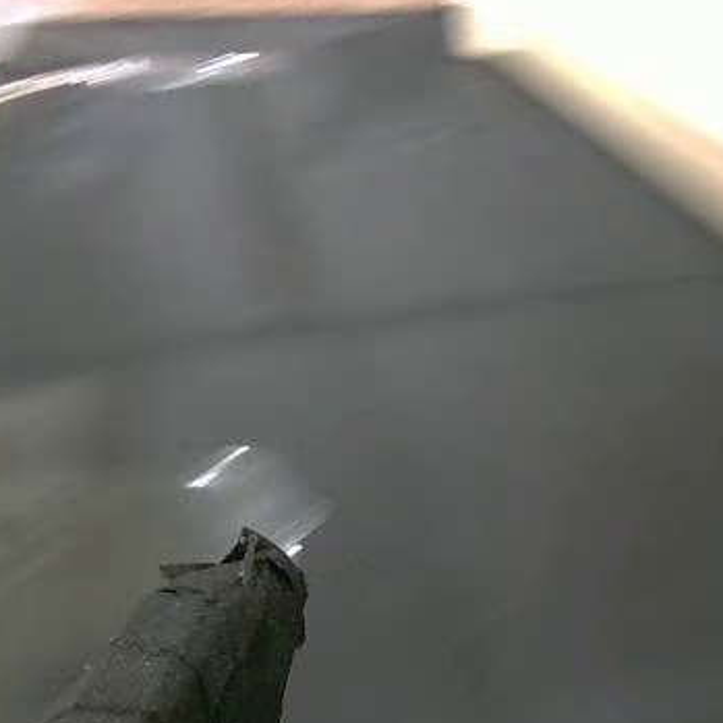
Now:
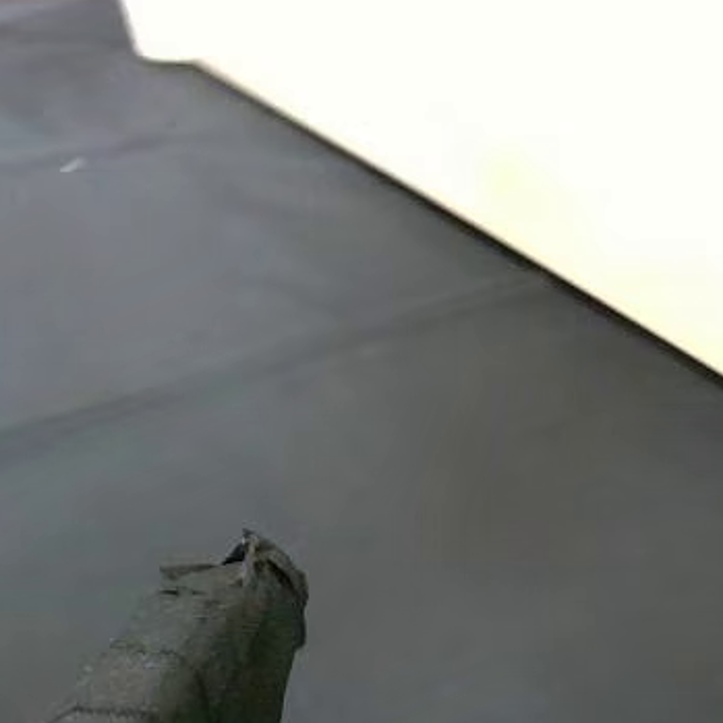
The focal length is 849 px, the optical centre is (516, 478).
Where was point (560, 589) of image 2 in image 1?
out of view
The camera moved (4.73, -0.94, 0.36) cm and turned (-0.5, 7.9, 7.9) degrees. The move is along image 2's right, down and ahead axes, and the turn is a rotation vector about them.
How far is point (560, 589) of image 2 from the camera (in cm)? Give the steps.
Match in image 1: out of view, so can't triangulate
Depth ≈ 23.8 cm
